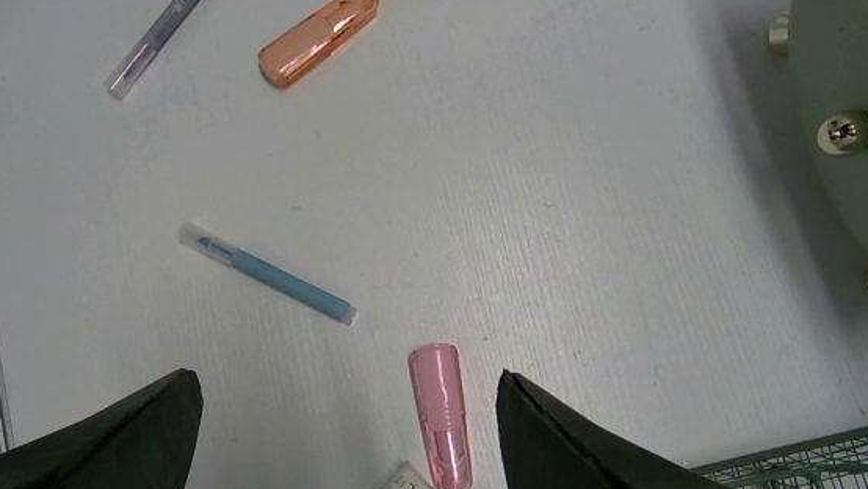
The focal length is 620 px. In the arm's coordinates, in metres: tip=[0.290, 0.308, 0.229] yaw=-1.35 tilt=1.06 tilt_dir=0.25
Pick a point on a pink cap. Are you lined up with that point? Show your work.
Pink cap: at (433, 364)
Where the gripper would land if lowered vertically: (382, 409)
Gap right in the image ≈ 0.029 m
Gap up in the image ≈ 0.025 m
Image right, in the arm's axes = (cos(yaw), sin(yaw)) = (cos(-1.35), sin(-1.35)) = (0.219, -0.976)
Image up, in the arm's axes = (-sin(yaw), cos(yaw)) = (0.976, 0.219)
Move = gap right × image right + gap up × image up = 0.029 × (0.219, -0.976) + 0.025 × (0.976, 0.219) = (0.031, -0.023) m
Target = tip + move = (0.290, 0.308) + (0.031, -0.023) = (0.321, 0.285) m
Length of the move = √(0.031² + (-0.023)²) = 0.039 m
Lined up (within 0.02 m)? 0.039 ≥ 0.02, so no
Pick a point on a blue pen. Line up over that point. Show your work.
Blue pen: at (193, 237)
Where the gripper would land if lowered vertically: (382, 409)
Gap right in the image ≈ -0.116 m
Gap up in the image ≈ 0.104 m
Image right, in the arm's axes = (cos(yaw), sin(yaw)) = (cos(-1.35), sin(-1.35)) = (0.219, -0.976)
Image up, in the arm's axes = (-sin(yaw), cos(yaw)) = (0.976, 0.219)
Move = gap right × image right + gap up × image up = -0.116 × (0.219, -0.976) + 0.104 × (0.976, 0.219) = (0.076, 0.136) m
Target = tip + move = (0.290, 0.308) + (0.076, 0.136) = (0.366, 0.444) m
Length of the move = √(0.076² + 0.136²) = 0.156 m
Already lined up (within 0.02 m)? 0.156 ≥ 0.02, so no
